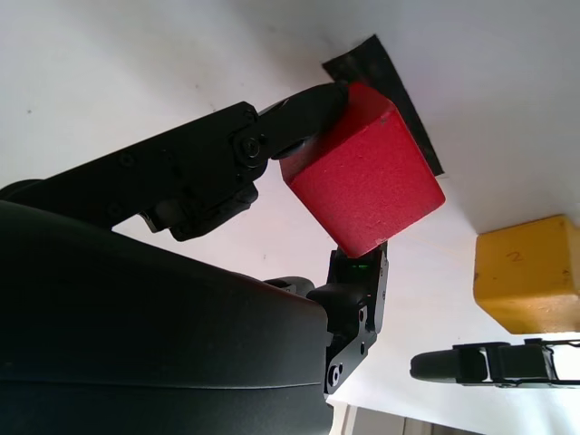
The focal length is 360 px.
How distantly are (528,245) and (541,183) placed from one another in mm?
35

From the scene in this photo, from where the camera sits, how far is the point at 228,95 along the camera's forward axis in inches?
7.93

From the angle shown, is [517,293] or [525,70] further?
[517,293]

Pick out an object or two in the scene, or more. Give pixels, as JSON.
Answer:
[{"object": "red block", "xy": [363, 191]}]

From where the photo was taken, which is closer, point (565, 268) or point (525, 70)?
point (525, 70)

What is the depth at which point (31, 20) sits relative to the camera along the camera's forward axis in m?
0.203

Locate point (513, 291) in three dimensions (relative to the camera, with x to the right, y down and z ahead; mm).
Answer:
(112, 38, 184)

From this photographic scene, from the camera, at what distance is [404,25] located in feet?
0.469

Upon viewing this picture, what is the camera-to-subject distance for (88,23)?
0.192 m

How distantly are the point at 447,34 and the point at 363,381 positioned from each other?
556 millimetres

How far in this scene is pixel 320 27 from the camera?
0.155m

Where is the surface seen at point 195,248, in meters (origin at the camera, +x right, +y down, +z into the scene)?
(-0.108, 0.032, 0.377)

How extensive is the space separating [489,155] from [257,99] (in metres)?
0.124

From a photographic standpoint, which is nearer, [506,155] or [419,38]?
[419,38]

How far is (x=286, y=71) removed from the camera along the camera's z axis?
178mm

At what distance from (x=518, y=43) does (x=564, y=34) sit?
1.4 cm

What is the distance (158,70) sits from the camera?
0.202m

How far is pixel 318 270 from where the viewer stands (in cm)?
33.3
